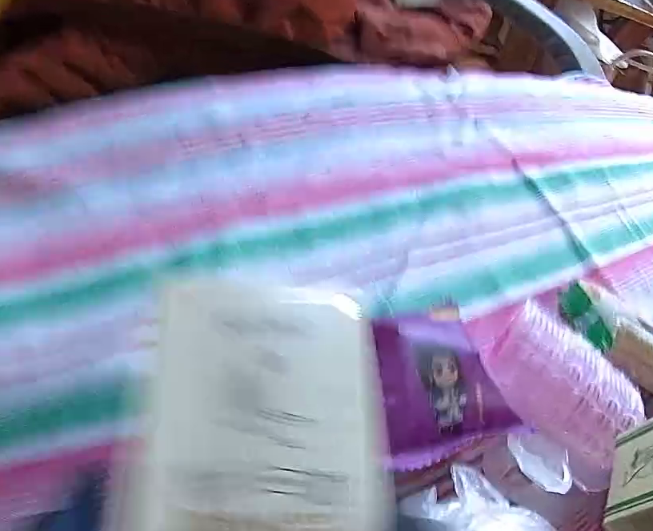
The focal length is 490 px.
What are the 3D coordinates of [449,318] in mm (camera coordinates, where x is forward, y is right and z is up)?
(159, 41, -16)

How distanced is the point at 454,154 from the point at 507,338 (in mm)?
137

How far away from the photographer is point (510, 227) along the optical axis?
0.23 meters

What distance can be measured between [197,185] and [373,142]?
0.315 feet

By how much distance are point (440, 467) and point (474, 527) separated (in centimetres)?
2.2

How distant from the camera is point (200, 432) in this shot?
92 mm

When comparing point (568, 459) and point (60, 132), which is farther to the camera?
point (60, 132)

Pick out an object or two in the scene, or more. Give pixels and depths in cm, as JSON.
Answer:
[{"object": "cream-white box", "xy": [253, 485], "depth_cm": 8.7}, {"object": "striped bedsheet", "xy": [148, 195], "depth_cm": 19.8}]

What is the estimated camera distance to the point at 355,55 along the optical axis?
0.35 meters

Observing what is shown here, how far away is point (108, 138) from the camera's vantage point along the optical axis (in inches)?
8.58

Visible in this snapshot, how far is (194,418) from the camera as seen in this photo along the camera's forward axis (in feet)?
0.31

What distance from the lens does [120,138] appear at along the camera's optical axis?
0.720ft

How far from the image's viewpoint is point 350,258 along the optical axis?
198mm

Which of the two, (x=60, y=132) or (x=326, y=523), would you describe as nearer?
(x=326, y=523)

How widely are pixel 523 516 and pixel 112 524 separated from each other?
0.10 meters

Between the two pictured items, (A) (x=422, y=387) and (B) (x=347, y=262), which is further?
(B) (x=347, y=262)

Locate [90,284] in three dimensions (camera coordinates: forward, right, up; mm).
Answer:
(164, -85, -5)

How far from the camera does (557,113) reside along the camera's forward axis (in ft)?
1.10
